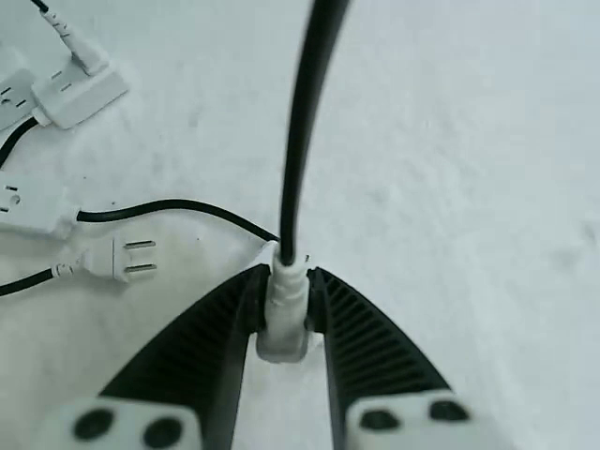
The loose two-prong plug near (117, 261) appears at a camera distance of 223 mm.
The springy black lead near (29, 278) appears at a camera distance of 221 mm.
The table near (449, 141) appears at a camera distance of 230 mm.
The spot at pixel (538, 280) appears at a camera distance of 202 mm.
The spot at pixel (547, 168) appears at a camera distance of 220 mm.
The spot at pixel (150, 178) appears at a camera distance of 238 mm.
